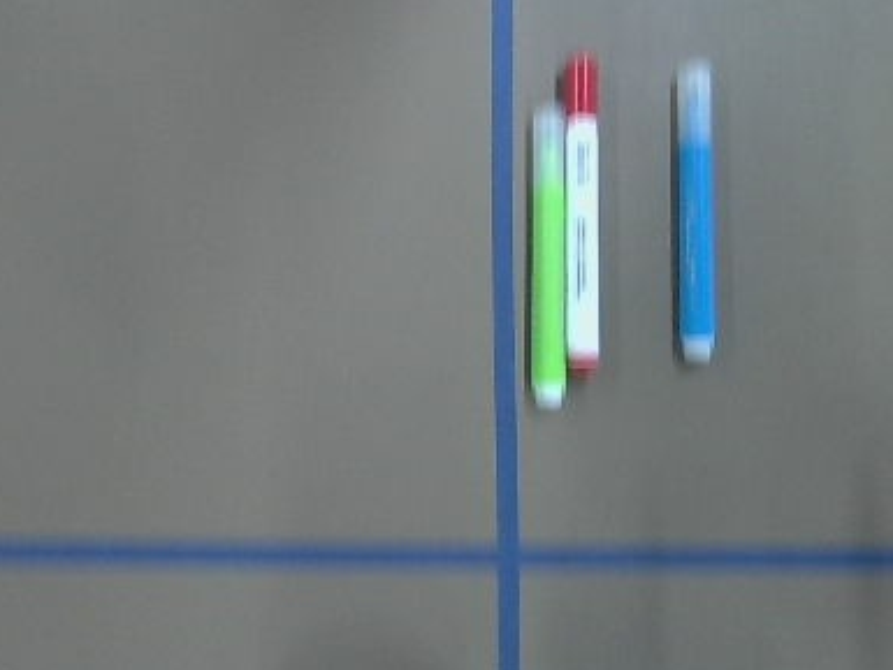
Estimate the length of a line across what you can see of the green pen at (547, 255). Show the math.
Actual span ≈ 14.1 cm
Endpoints: (547, 105), (547, 409)
Span in the image = 409 - 105 = 304 px
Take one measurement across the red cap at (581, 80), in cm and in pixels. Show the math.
Actual span ≈ 2.8 cm
Endpoints: (581, 54), (581, 112)
Span in the image = 112 - 54 = 58 px
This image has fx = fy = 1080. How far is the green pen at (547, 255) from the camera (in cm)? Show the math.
Depth = focal length · actual span / span in the image = 1080 · 14.1 / 304 = 50.1 cm
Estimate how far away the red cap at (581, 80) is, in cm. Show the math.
Depth = focal length · actual span / span in the image = 1080 · 2.8 / 58 = 52.1 cm
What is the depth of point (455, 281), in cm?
50.7
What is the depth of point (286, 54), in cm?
51.2
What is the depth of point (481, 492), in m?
0.503
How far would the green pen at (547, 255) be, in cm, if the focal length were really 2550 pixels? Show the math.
Depth = focal length · actual span / span in the image = 2550 · 14.1 / 304 = 118.3 cm
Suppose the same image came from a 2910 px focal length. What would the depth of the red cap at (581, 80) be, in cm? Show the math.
Depth = focal length · actual span / span in the image = 2910 · 2.8 / 58 = 140.5 cm
